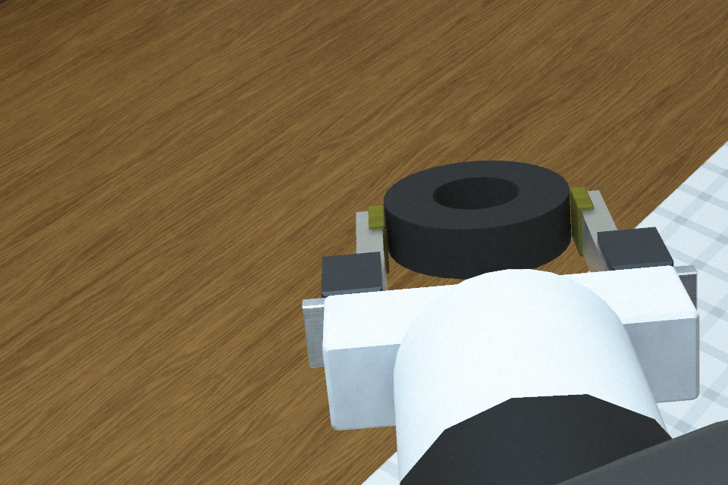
farther from camera: the surface at column 706, row 348 than the surface at column 629, row 162?
a. No
b. Yes
a
depth from camera for the surface at column 610, row 334
a. 36.4cm
b. 55.9cm
c. 85.9cm
d. 132.1cm
a
Between the surface at column 585, row 238 and the surface at column 648, row 93, how far is it?
a. 188.8cm
b. 282.1cm
a
How far away from the viewer does the surface at column 508, row 482 sit?
a. 56.7cm
b. 28.5cm
b
